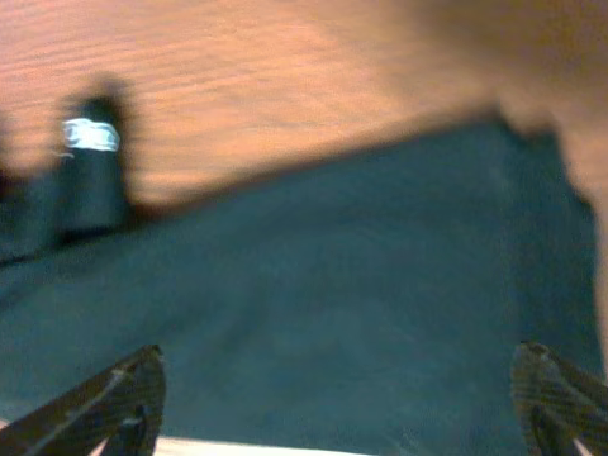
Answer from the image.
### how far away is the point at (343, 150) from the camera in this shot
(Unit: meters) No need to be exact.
Around 0.24 meters

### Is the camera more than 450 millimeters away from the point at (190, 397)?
Nope

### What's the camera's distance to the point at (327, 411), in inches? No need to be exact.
Around 10 inches

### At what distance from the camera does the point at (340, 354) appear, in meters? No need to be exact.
Around 0.26 meters

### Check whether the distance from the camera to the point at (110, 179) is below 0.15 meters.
Nope

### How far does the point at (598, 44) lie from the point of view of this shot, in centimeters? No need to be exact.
Around 20 centimeters

